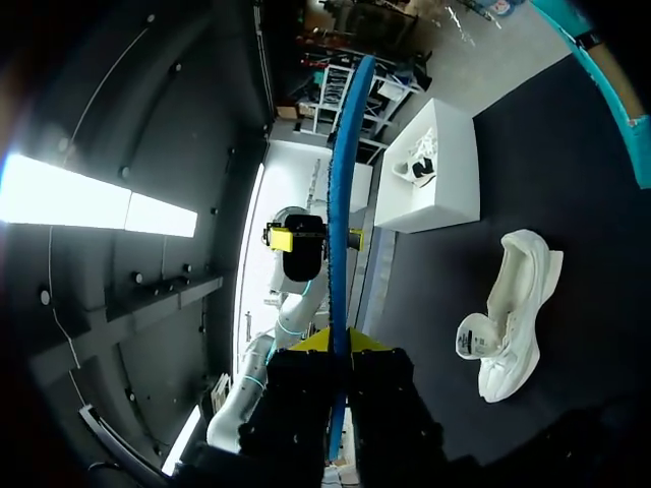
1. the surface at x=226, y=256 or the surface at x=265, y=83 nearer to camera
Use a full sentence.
Comparing the surface at x=226, y=256 and the surface at x=265, y=83, the smaller distance from the camera belongs to the surface at x=265, y=83.
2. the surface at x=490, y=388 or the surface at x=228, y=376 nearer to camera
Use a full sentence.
Comparing the surface at x=490, y=388 and the surface at x=228, y=376, the smaller distance from the camera belongs to the surface at x=490, y=388.
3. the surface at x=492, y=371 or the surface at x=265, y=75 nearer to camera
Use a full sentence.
Comparing the surface at x=492, y=371 and the surface at x=265, y=75, the smaller distance from the camera belongs to the surface at x=492, y=371.
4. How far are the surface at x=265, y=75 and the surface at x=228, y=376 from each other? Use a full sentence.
As the crow flies, the surface at x=265, y=75 to the surface at x=228, y=376 is 6.65 m.
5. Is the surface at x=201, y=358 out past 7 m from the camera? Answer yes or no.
no
